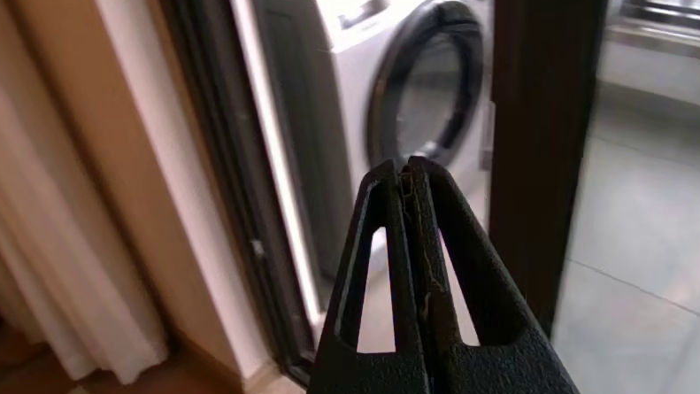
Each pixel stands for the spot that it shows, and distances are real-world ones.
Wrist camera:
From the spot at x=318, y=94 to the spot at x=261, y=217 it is 0.30 metres.
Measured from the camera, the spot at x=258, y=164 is 1.08 metres away.
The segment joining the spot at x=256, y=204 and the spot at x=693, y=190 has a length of 1.54 metres.
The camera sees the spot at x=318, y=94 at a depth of 1.23 metres.
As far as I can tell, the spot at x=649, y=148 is 2.08 metres from the camera.
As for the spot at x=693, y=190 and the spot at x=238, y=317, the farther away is the spot at x=693, y=190.
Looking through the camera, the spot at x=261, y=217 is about 1.13 metres away.
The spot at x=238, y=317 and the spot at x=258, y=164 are 0.37 metres apart.
